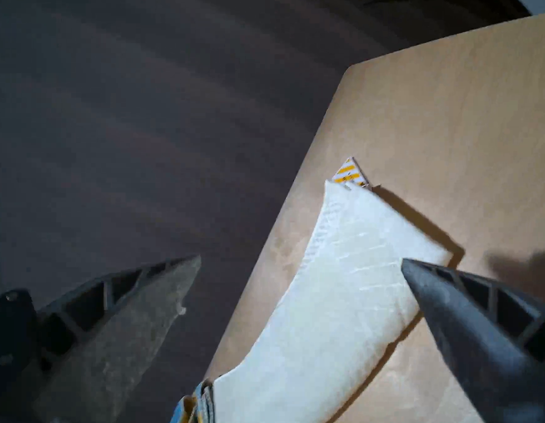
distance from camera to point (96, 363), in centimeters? 6.7 cm
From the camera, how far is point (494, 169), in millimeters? 181 mm
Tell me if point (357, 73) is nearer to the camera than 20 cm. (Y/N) N
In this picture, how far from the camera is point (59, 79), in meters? 0.842 m
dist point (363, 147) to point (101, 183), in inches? 35.6 in
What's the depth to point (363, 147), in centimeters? 35.3 cm
